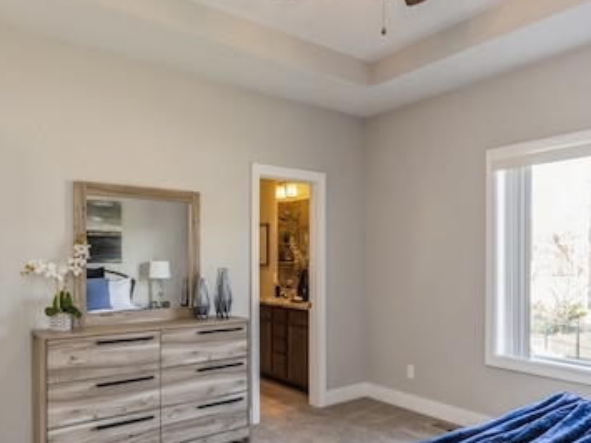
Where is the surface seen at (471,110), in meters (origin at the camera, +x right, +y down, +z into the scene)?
(1.41, -0.87, 4.20)

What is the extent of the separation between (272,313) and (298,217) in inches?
46.5

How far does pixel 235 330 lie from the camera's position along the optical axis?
3.64 m

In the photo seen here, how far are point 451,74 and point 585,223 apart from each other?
1.46 meters

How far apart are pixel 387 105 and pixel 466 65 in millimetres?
1020

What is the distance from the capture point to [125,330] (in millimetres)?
3160

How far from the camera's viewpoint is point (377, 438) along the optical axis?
12.4ft

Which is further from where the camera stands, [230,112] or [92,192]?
[230,112]

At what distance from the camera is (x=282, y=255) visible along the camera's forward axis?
19.8 feet

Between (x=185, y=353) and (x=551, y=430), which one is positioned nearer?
(x=551, y=430)

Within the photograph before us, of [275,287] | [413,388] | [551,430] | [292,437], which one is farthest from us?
[275,287]

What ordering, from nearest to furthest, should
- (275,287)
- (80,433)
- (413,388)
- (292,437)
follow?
(80,433)
(292,437)
(413,388)
(275,287)

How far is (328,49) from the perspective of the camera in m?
3.98

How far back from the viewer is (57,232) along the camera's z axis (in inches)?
129

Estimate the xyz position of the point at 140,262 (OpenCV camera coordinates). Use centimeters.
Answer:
(-111, 30, 361)

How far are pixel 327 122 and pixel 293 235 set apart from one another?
5.15 ft

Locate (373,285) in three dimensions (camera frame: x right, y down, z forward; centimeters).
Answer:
(76, 64, 497)

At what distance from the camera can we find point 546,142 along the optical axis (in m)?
3.69

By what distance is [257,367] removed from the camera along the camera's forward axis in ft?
13.6

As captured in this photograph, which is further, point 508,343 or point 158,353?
point 508,343

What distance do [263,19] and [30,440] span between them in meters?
3.11

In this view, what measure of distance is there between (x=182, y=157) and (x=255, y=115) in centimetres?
79

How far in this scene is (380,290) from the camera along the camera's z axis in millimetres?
4893
